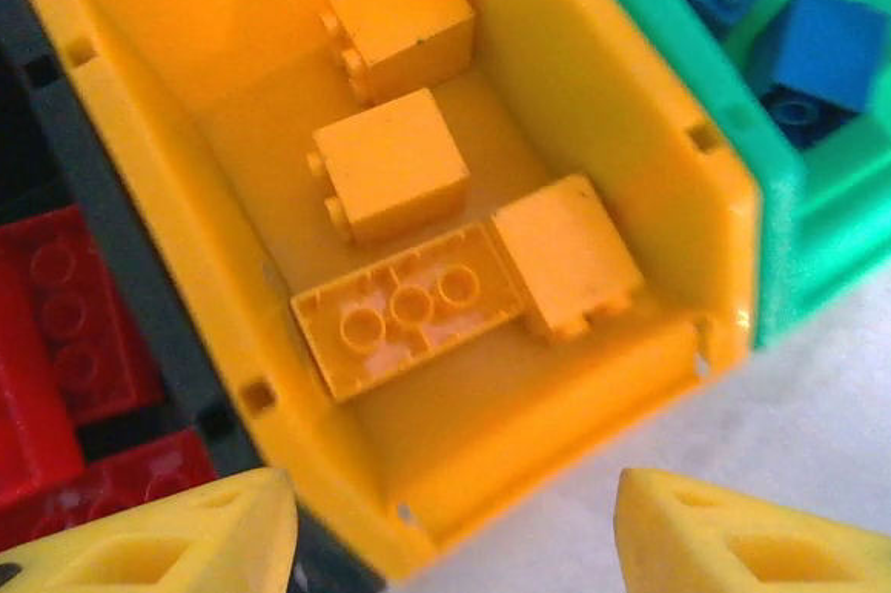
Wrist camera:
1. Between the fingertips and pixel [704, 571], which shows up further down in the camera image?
pixel [704, 571]
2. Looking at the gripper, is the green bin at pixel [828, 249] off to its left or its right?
right
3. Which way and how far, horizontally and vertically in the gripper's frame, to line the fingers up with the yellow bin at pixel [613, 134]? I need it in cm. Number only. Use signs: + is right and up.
[4.3, 3.6]
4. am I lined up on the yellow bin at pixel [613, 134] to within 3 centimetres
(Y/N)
N
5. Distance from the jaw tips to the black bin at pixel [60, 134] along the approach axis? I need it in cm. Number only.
6.5
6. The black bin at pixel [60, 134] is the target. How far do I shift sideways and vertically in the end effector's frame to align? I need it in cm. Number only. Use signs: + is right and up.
[-8.7, 4.2]
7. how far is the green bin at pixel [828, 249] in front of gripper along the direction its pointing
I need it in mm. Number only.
85
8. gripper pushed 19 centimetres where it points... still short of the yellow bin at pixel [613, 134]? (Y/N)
N
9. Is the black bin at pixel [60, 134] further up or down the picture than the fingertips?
up
